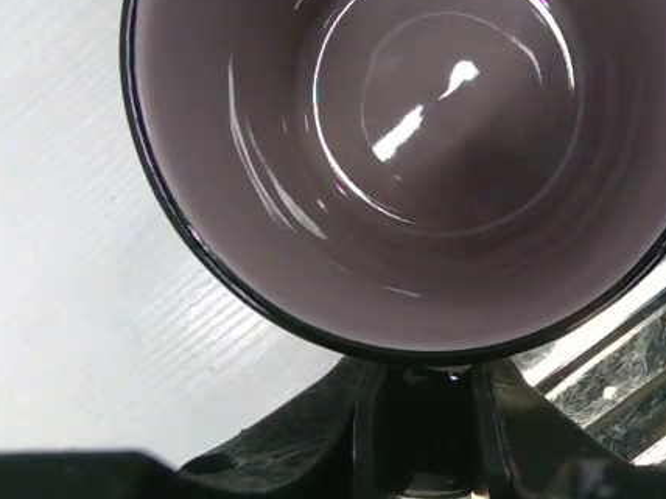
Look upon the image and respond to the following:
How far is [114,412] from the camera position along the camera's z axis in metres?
0.246

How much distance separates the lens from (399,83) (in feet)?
0.411

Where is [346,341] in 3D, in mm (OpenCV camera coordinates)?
(2, 14, 101)

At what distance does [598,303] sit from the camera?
9.2 centimetres

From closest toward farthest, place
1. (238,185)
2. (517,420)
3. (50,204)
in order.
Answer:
(517,420)
(238,185)
(50,204)

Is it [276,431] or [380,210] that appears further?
[380,210]

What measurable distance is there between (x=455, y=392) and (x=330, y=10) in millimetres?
71

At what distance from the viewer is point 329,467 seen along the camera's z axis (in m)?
0.072

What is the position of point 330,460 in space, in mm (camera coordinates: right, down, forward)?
(0, 23, 75)

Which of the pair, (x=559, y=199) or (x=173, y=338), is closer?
(x=559, y=199)

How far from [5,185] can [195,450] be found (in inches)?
4.20

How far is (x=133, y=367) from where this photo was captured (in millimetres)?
243

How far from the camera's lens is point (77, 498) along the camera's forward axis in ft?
0.118

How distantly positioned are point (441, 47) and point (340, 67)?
19 mm

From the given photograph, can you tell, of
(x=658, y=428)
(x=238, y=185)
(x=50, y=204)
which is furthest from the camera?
(x=50, y=204)

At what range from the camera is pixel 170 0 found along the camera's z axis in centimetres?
10.4

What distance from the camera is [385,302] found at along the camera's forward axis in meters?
0.108

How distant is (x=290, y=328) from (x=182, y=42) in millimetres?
45

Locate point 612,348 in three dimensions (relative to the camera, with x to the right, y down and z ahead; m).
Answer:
(0.094, 0.034, 0.216)

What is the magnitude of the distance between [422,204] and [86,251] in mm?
150

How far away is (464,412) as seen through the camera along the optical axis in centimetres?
10.7

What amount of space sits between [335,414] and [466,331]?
2.3 cm

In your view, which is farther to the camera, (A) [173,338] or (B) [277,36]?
(A) [173,338]
